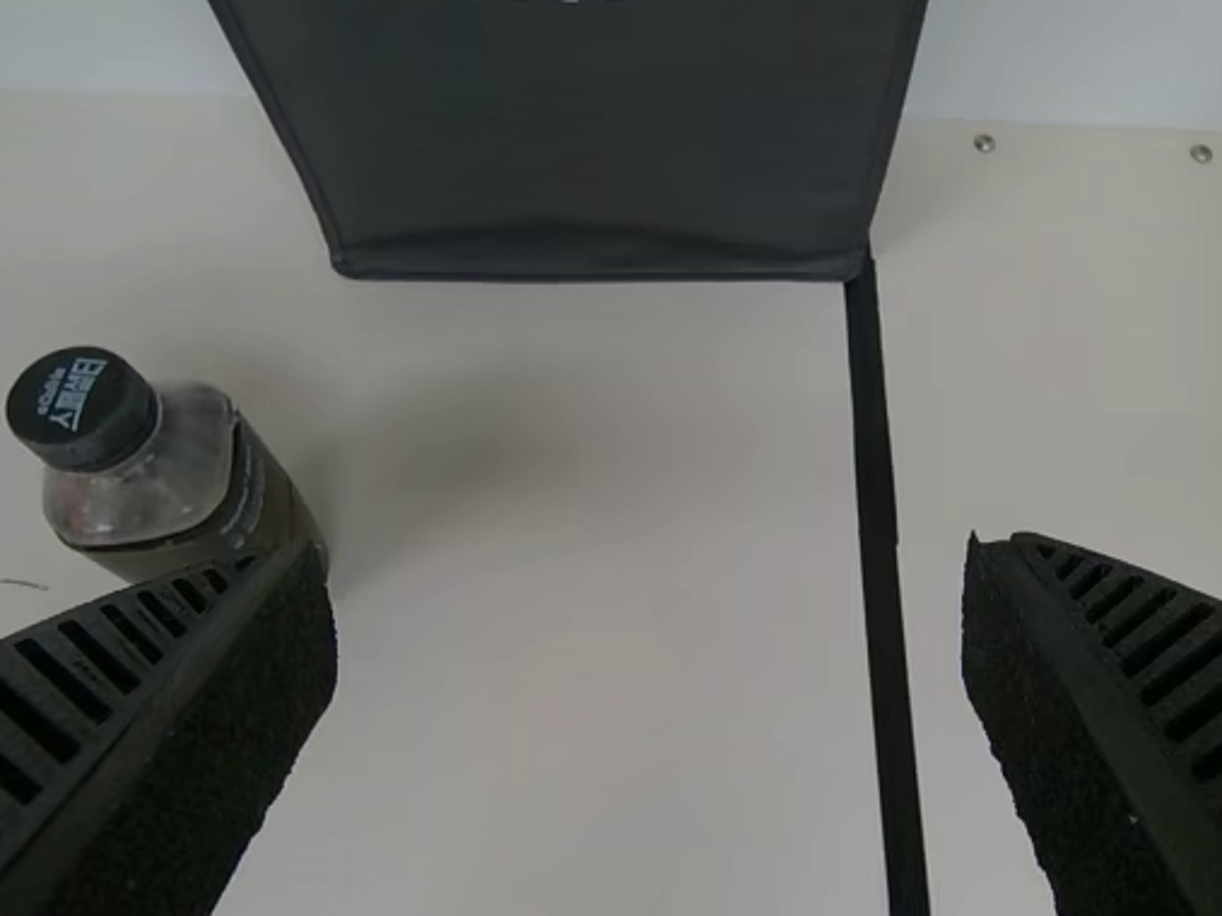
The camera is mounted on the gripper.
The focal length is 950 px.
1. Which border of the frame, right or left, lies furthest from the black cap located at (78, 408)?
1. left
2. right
2
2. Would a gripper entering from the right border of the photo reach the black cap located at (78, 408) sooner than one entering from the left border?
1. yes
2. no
2
